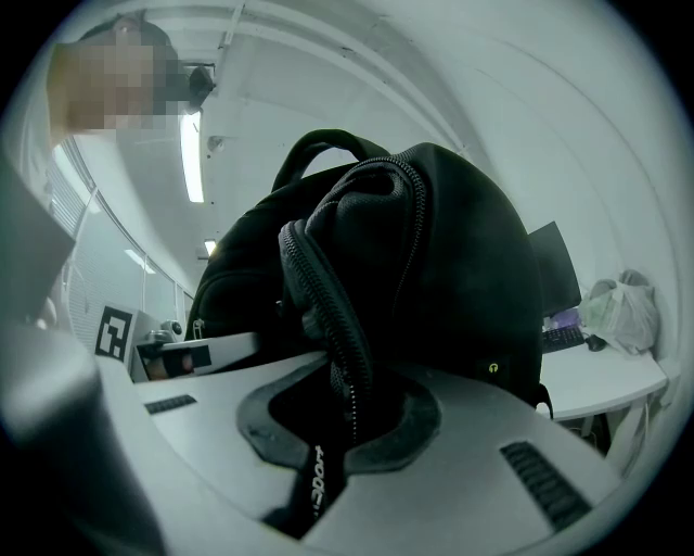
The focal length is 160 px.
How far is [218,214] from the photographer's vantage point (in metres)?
2.61

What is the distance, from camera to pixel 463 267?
0.10 meters

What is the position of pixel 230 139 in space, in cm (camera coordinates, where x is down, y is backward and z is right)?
(-145.3, -122.0, -125.3)

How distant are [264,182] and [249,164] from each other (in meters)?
0.41

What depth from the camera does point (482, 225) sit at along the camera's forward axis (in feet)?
0.32

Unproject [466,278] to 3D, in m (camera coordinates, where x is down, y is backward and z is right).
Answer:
(0.002, -0.098, 0.082)

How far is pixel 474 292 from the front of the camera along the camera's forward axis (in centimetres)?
9.8

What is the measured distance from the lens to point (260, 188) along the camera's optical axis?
2.38 meters

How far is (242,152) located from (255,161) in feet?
0.75

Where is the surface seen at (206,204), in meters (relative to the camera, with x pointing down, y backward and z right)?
(-1.293, -2.308, -2.578)

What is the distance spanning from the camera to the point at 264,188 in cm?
240.8

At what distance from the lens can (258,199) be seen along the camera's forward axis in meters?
2.60

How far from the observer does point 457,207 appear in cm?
9.6

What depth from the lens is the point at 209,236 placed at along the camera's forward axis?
308.3 cm

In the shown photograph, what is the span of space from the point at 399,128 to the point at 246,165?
88.86 inches
